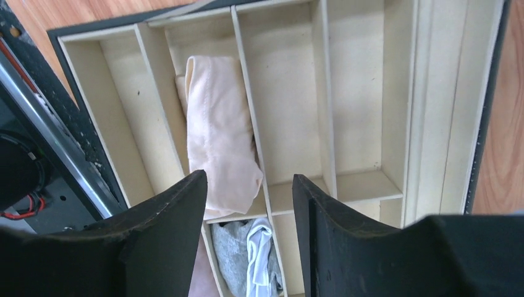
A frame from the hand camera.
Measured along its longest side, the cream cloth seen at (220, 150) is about 106 millimetres.
